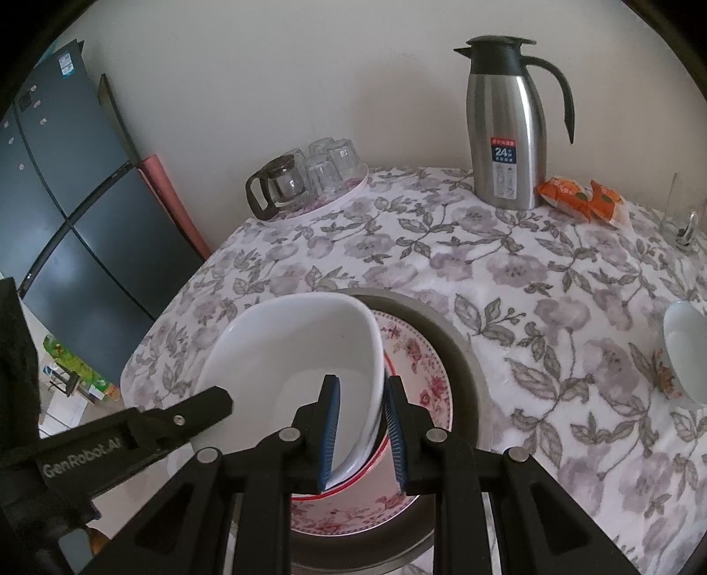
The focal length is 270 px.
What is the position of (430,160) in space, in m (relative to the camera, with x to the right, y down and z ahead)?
(0.160, -0.336, 0.525)

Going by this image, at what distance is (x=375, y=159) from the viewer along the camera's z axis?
1.919ft

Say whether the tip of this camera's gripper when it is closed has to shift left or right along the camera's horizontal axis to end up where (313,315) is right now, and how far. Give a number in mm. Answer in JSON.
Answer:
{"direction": "left", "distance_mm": 28}

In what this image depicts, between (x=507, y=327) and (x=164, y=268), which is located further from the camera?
(x=164, y=268)

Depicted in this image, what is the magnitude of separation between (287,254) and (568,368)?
1.395ft

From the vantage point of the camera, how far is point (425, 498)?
0.128 metres

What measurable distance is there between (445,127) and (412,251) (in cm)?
33.3

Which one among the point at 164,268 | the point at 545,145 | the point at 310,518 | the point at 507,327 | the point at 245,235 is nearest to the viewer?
the point at 310,518

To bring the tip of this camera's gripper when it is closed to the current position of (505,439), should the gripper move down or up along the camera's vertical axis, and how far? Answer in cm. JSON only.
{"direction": "down", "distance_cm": 6.7}

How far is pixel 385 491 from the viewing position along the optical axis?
15.1 centimetres

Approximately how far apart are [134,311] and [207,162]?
2.526ft

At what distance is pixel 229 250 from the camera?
0.533 m

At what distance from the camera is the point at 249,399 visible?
15.5cm

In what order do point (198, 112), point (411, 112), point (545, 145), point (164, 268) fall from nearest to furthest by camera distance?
point (545, 145), point (411, 112), point (198, 112), point (164, 268)

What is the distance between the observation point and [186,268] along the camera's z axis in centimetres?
122.8

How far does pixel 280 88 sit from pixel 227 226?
30.95 inches

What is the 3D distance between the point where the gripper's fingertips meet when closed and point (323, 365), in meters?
0.045

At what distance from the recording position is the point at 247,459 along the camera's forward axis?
6.9 cm

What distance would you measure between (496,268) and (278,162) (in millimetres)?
472

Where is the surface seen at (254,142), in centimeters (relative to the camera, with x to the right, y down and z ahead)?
(-32.6, -53.0, 68.7)

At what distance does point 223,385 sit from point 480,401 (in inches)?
6.25

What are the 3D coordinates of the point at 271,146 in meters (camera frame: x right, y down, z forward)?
(-0.264, -0.498, 0.678)

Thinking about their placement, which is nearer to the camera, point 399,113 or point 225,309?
point 225,309

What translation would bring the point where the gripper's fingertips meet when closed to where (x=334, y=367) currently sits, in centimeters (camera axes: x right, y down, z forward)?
(-1.6, -0.2, 3.4)

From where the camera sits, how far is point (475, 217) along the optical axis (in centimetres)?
36.3

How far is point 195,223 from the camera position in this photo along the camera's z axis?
4.186ft

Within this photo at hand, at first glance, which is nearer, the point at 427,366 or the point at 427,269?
the point at 427,366
